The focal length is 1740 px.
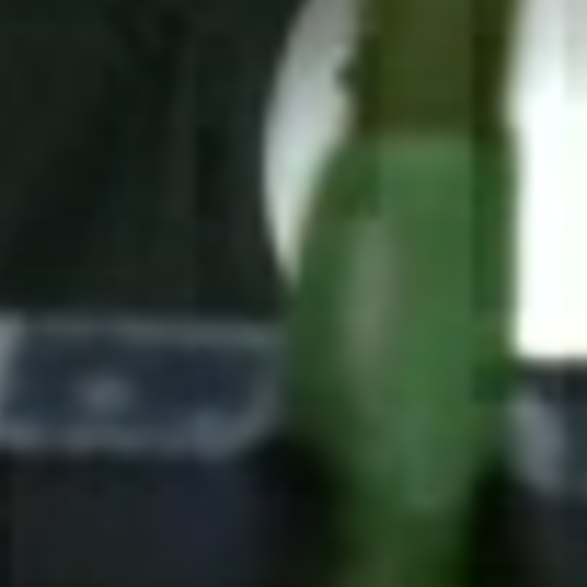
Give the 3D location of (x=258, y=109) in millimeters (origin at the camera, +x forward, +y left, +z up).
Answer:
(1070, 21, 114)

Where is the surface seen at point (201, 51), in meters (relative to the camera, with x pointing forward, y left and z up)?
(1.071, 0.057, 0.150)

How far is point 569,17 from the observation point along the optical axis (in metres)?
0.277

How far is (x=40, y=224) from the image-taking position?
3.472 feet

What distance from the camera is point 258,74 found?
107.2 cm

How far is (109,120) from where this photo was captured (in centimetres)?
106.5

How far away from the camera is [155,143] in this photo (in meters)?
1.066

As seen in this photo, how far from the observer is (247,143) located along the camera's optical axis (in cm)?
106.9

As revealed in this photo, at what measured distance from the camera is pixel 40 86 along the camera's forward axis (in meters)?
1.062

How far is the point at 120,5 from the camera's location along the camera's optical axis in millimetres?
1068

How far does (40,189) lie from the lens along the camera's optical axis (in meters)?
1.059
